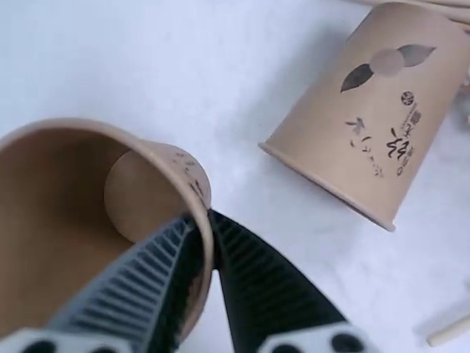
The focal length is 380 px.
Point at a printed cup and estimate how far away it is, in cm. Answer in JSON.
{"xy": [376, 111], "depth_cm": 15.1}
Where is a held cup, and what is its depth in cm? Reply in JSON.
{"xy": [59, 219], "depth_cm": 17.1}
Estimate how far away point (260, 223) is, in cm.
22.1
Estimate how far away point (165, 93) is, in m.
0.234
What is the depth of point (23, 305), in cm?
13.8
